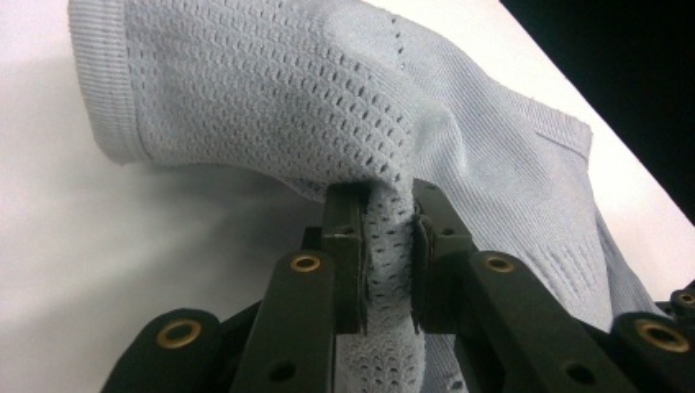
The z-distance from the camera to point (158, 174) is 17.0 centimeters.
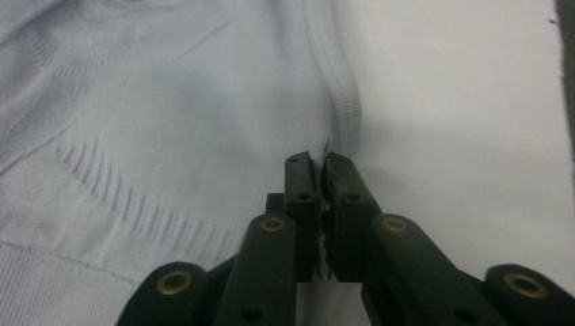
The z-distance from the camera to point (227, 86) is 16.4 centimeters.
